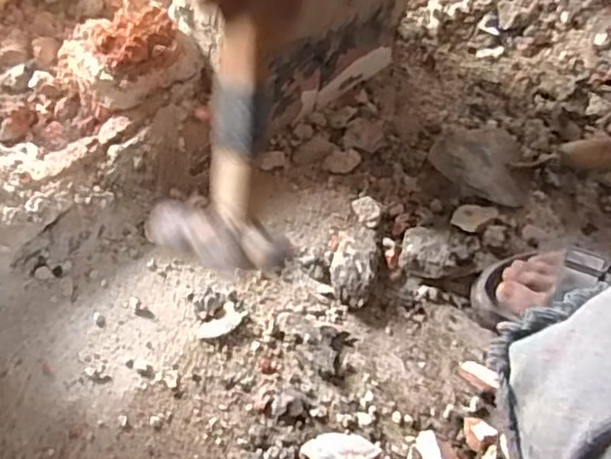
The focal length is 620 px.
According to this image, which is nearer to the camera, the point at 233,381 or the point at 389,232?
the point at 233,381

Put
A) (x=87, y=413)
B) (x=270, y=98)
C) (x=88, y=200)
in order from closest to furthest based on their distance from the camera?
(x=87, y=413) → (x=88, y=200) → (x=270, y=98)

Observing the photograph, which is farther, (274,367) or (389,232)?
(389,232)

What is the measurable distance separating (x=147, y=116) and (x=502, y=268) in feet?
1.24

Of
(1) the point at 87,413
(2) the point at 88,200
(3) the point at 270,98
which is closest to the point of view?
(1) the point at 87,413

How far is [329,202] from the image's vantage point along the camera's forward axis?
657 mm

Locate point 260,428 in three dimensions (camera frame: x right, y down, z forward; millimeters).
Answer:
(-41, 170, 532)

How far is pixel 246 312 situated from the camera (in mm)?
584

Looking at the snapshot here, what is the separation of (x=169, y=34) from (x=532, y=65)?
44.3cm

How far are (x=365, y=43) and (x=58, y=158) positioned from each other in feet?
1.17

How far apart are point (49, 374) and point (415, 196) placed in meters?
0.40

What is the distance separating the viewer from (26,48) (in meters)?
0.66

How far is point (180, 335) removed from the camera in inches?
22.24

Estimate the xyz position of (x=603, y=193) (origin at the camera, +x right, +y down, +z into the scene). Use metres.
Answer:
(0.317, -0.039, 0.713)

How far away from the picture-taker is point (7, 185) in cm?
55.2

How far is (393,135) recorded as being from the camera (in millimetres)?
714

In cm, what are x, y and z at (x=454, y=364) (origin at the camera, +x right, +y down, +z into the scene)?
(13.3, 12.4, 59.1)

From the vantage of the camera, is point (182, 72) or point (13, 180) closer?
point (13, 180)

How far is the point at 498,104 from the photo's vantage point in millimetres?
755

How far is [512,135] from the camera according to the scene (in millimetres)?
734

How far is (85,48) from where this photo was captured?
592mm

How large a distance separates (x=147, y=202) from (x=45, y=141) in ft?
0.39

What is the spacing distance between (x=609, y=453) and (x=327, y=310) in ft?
1.40
